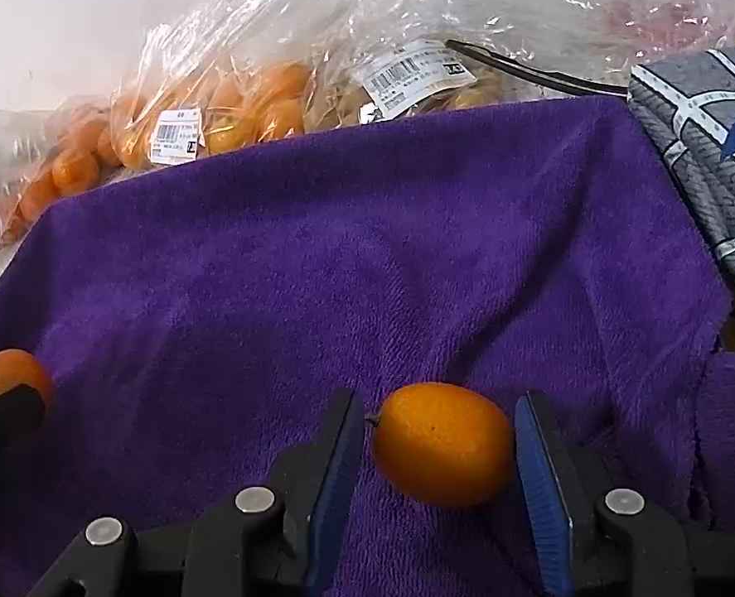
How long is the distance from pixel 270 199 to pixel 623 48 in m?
0.19

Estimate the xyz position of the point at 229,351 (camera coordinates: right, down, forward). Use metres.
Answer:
(-0.054, 0.021, 0.193)

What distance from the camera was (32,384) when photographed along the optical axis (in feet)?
0.57

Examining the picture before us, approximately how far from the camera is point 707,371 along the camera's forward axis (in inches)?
4.02

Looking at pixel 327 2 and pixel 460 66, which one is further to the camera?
pixel 327 2

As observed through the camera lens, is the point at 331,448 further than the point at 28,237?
No

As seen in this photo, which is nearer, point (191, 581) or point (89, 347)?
point (191, 581)

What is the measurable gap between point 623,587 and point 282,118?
0.28 m

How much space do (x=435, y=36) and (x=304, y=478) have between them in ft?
0.77

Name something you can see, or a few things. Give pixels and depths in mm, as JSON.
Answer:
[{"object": "oval orange", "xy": [441, 445], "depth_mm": 112}]

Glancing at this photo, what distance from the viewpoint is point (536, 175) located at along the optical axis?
0.18 m

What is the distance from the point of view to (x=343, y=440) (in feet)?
0.33

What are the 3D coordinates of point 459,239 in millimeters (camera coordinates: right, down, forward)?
(34, -22, 187)

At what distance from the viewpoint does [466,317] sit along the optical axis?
6.37 inches

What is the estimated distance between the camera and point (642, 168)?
5.85 inches

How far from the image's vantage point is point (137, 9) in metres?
0.34

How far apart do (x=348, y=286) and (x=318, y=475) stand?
0.370 ft

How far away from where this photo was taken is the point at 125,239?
258mm
